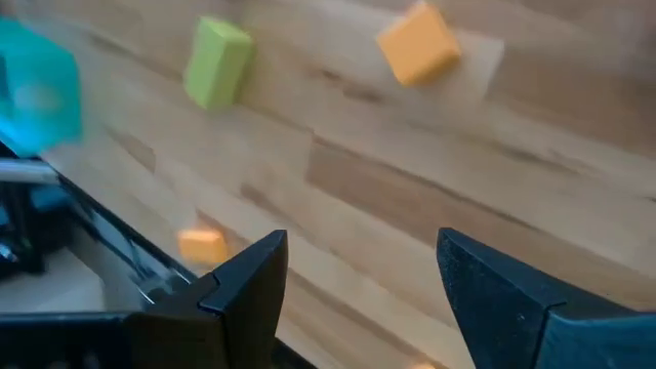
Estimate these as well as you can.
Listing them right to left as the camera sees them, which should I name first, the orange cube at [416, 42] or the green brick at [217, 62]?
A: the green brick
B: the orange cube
B
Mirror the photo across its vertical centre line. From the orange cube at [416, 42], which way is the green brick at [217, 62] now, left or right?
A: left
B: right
B
